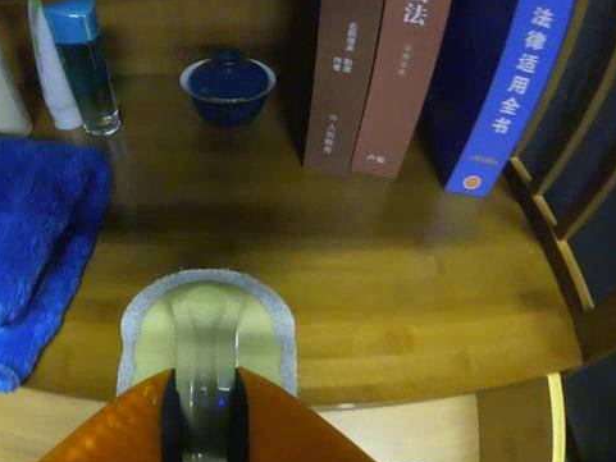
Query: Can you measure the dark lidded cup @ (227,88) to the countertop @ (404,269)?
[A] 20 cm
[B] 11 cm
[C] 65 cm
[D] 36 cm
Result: [A] 20 cm
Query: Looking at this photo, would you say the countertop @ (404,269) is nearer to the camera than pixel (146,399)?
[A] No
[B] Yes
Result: [A] No
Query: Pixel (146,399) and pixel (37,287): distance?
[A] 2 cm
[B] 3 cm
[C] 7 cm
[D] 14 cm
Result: [D] 14 cm
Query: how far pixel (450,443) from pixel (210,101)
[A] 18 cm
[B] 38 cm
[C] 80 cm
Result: [B] 38 cm
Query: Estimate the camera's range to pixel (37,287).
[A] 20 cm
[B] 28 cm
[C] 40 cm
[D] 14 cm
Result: [A] 20 cm
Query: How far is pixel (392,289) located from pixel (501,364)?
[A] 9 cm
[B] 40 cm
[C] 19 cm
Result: [A] 9 cm
